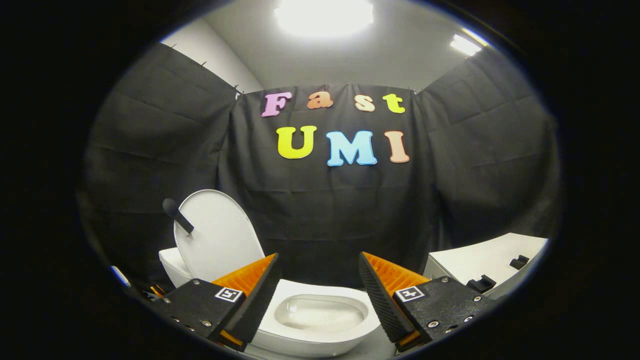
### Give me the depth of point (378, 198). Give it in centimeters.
117.0 cm.

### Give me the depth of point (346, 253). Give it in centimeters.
113.2 cm.

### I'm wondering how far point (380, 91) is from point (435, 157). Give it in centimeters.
90.5 cm.

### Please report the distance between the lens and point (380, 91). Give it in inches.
51.6 in.

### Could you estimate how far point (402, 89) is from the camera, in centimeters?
130.6 cm.

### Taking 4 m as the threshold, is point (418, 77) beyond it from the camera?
No.

